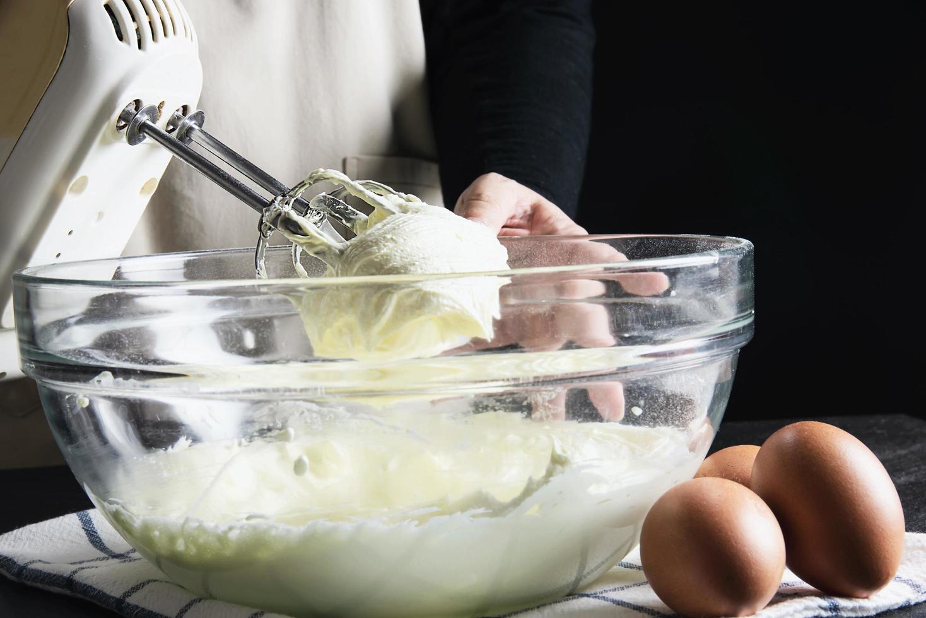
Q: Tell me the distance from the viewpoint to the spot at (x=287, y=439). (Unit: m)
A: About 0.500 m.
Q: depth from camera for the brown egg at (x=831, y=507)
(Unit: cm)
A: 46.7 cm or so.
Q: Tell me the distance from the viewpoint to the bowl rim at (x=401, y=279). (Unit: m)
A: Its depth is about 0.434 m.
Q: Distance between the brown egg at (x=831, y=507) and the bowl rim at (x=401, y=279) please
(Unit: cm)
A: They're about 16.2 cm apart.
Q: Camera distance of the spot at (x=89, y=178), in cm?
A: Estimated at 56.3 cm.
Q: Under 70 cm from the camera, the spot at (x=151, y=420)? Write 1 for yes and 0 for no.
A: 1
